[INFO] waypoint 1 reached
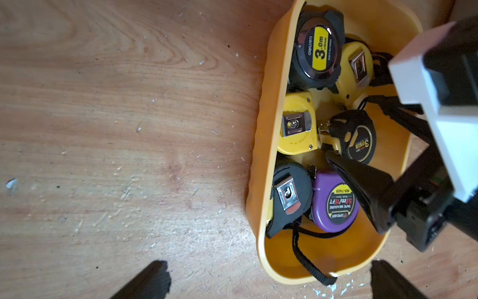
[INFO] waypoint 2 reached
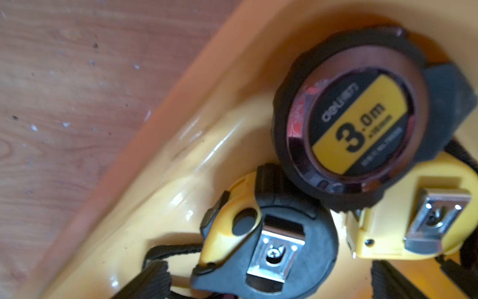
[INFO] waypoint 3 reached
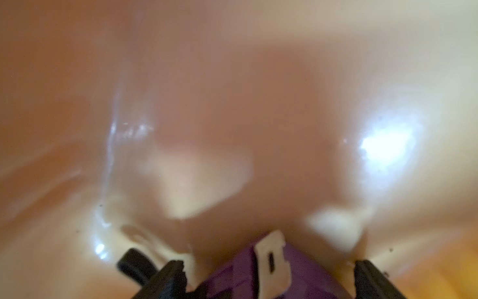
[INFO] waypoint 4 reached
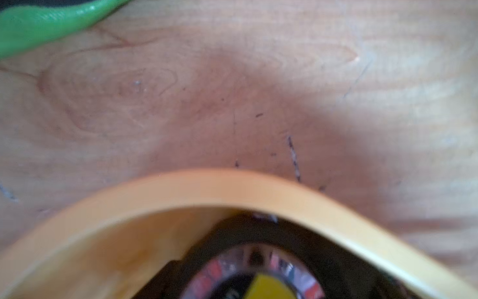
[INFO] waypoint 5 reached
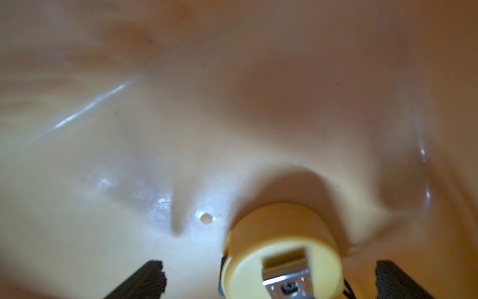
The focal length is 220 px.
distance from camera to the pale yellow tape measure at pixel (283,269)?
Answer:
10.1 cm
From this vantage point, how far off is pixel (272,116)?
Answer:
9.7 cm
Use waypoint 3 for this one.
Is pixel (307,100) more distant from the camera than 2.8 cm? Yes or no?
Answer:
Yes
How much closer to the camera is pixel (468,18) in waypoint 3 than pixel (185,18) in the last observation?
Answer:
4.0 cm
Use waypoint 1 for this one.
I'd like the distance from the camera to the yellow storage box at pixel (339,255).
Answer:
22.8 cm
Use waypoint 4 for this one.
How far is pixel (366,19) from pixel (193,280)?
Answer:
13.0 cm
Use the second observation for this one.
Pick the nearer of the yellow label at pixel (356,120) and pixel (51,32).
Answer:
The yellow label at pixel (356,120)
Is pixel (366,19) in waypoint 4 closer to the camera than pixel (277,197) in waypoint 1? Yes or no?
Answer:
Yes
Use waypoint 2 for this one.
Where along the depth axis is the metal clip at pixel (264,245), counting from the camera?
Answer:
9.1 cm
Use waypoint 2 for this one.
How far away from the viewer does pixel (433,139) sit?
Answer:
6.8 cm
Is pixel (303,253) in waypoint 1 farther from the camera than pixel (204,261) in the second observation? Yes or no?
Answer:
Yes
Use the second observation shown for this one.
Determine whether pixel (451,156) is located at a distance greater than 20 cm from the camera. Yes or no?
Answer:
No
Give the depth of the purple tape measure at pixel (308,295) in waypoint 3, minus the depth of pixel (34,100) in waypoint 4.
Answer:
-4.4 cm
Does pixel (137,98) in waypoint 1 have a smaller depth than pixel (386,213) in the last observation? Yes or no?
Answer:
No
